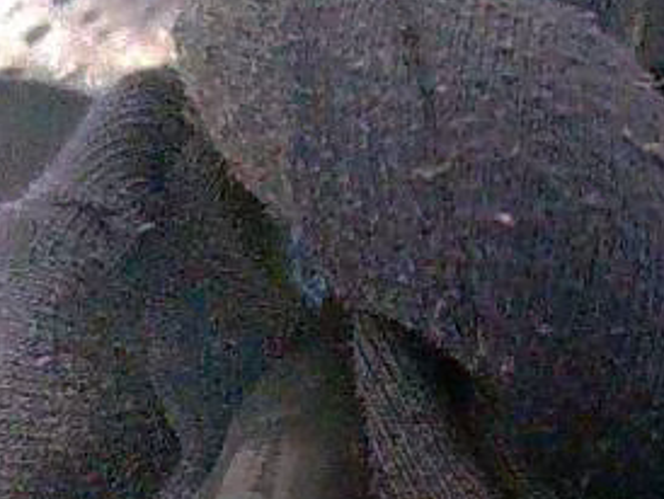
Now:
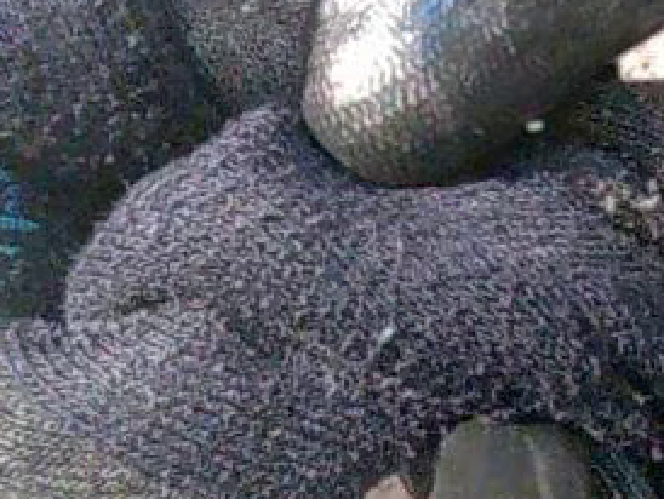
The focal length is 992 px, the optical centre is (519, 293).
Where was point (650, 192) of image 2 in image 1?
moved
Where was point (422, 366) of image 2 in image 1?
moved
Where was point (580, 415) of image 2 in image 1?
moved
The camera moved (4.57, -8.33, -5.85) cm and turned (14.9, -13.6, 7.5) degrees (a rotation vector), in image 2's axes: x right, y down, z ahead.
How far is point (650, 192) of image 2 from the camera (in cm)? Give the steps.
In image 1: it moved, so can't triangulate
Estimated depth ~ 8.6 cm
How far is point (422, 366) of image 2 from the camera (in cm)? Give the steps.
In image 1: it moved, so can't triangulate
Estimated depth ~ 7.8 cm
